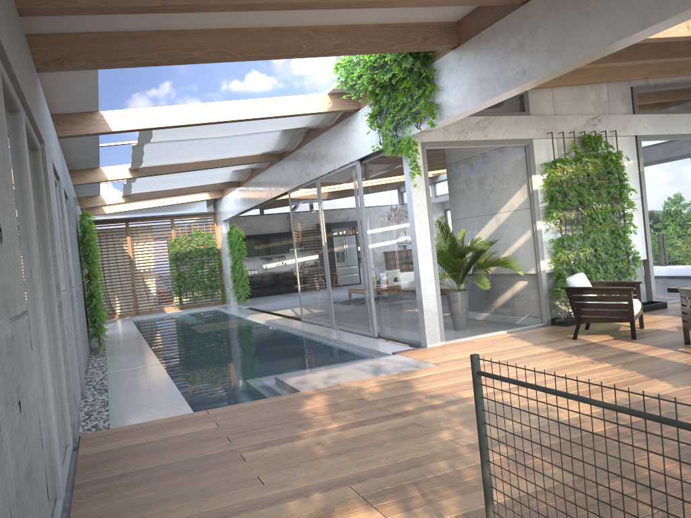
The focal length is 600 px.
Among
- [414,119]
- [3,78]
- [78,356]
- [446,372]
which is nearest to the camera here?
[3,78]

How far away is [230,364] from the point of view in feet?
27.8

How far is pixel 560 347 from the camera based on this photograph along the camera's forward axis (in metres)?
6.86

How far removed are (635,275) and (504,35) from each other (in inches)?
191

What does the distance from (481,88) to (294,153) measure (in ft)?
20.5

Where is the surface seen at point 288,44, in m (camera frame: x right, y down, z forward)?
(-0.54, -2.05, 5.71)

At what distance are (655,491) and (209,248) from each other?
18.0 meters

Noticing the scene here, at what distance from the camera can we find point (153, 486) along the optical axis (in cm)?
377

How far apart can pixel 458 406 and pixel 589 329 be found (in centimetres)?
372

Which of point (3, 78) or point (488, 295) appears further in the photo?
point (488, 295)

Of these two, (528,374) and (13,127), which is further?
(528,374)

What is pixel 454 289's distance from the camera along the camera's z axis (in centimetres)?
795

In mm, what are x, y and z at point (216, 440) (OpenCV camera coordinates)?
(-989, 1395, 4607)

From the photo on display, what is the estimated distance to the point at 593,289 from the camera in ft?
23.1

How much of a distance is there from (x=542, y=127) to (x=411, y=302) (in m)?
3.12

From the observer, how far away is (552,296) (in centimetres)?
852

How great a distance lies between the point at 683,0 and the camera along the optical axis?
4.00 m

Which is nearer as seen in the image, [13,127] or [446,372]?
[13,127]

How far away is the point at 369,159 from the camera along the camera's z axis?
8.95 metres

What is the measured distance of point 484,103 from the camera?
617cm

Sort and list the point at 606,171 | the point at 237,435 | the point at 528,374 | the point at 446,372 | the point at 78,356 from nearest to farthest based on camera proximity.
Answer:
1. the point at 237,435
2. the point at 528,374
3. the point at 446,372
4. the point at 78,356
5. the point at 606,171

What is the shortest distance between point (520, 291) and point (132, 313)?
561 inches

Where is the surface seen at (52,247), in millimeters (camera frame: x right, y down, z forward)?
(-2372, -96, 4852)
